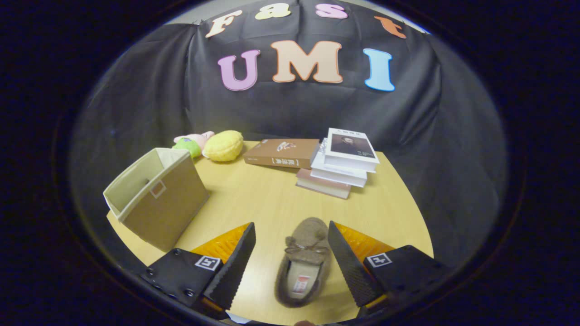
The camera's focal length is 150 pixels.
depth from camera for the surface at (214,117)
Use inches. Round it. 36 in
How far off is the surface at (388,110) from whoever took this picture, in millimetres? 632 mm
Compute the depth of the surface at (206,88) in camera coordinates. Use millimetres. 765 mm
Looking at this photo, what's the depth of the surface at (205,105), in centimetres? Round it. 85 cm
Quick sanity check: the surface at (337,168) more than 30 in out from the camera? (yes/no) no
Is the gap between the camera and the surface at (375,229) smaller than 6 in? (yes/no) no
